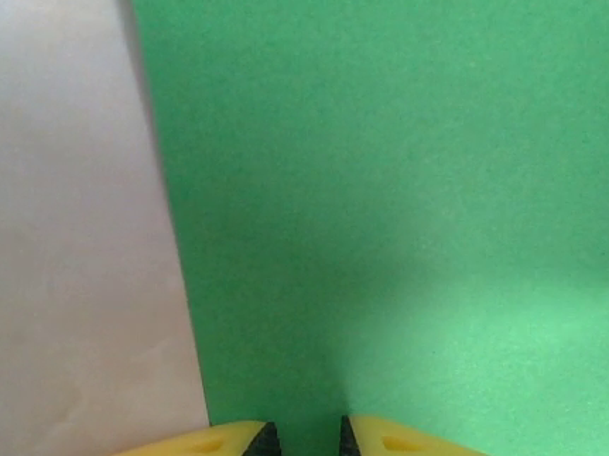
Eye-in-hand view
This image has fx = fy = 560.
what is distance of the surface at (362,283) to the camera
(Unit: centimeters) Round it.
It's 9 cm away.

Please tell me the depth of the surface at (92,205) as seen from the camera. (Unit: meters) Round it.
The camera is 0.07 m from the surface at (92,205).

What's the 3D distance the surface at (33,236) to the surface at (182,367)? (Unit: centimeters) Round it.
3 cm

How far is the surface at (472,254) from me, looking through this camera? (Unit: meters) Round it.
Its depth is about 0.10 m.

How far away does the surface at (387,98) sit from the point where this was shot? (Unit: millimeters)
I'd estimate 84 mm.

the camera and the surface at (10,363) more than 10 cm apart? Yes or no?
no

